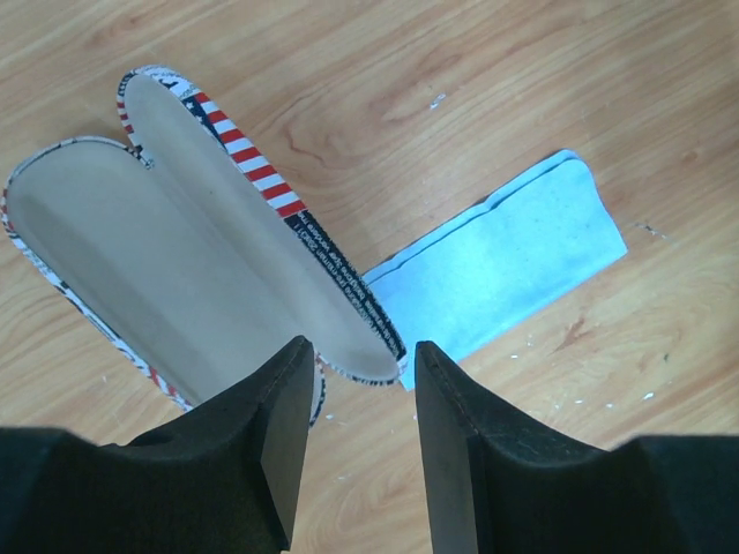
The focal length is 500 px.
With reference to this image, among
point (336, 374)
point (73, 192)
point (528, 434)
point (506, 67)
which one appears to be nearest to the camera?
point (528, 434)

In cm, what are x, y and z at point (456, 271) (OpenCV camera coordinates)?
(4.5, -0.3, 25.7)

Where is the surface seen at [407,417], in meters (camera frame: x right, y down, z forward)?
(0.021, 0.078, 0.277)

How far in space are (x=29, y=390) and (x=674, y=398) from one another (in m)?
0.361

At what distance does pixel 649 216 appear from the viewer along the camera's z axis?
27.0 cm

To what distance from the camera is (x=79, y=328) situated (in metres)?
0.232

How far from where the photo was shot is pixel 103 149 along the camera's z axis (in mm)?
207

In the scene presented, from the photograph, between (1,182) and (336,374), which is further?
(336,374)

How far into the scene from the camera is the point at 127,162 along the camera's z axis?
0.209 meters

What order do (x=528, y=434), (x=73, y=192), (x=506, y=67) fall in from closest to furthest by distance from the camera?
(x=528, y=434)
(x=73, y=192)
(x=506, y=67)

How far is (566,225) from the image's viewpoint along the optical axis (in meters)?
0.261

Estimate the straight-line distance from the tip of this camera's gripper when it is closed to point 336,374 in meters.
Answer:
0.118

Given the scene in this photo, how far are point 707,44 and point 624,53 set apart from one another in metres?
0.046

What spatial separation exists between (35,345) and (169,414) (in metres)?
0.070

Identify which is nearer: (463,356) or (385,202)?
(385,202)

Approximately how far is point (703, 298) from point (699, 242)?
1.38 inches

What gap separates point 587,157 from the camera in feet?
0.837

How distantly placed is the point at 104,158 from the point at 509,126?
185 mm

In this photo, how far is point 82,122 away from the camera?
210mm

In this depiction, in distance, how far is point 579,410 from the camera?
0.971 ft

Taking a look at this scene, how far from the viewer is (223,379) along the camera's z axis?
0.730ft

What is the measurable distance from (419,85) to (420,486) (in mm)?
220

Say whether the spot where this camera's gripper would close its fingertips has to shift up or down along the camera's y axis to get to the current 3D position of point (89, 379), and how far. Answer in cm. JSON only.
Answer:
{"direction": "down", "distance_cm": 3.0}

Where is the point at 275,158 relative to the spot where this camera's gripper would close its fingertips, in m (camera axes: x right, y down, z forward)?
(-0.041, -0.074, 0.079)

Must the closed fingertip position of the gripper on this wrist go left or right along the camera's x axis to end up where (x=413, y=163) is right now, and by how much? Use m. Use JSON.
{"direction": "right", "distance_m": 0.023}

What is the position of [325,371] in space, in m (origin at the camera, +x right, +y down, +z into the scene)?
(-0.023, 0.049, 0.260)
